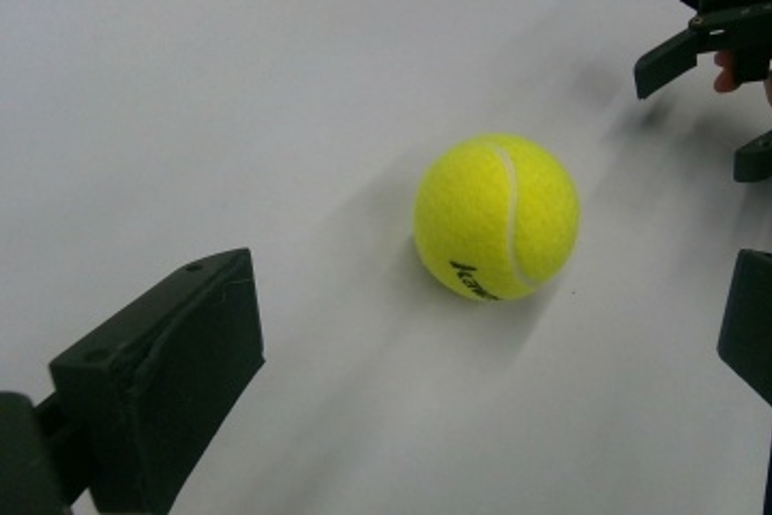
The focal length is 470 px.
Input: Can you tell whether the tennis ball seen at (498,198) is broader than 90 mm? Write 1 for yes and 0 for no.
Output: 0
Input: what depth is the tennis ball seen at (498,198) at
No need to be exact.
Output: 16 cm
